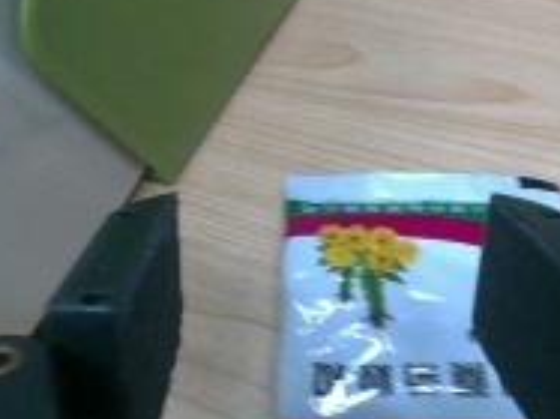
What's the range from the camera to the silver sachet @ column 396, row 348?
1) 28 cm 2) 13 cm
2
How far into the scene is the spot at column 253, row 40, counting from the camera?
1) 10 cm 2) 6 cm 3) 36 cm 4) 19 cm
4
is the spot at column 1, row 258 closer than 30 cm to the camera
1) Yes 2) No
1
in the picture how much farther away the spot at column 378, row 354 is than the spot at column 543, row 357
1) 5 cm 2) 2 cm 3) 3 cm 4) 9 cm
1
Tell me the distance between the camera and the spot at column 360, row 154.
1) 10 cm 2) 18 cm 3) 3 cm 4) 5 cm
2
